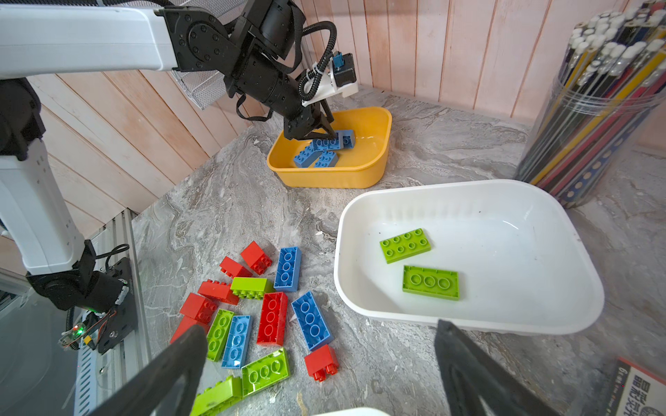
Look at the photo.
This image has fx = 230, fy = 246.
Question: Can you tell me which way the gripper should slide sideways to avoid the pencil cup located at [586, 130]?
Answer: left

Question: Seen in this image, does the gripper lie left or right of the on-edge blue brick located at [241, 321]?
Answer: right

Question: Would the fingertips undershoot the level of the on-edge blue brick located at [241, 321] were the gripper moved 400 mm forward along its axis? (Y/N)
Answer: N

Question: The on-edge blue brick located at [241, 321] is where the yellow tub located at [357, 171] has to end up. Which way does it move, left or right?
Answer: left

Question: From the viewpoint of the camera, is the white container located at [500, 231] to the right or left of the on-edge blue brick located at [241, 321]?
Answer: right

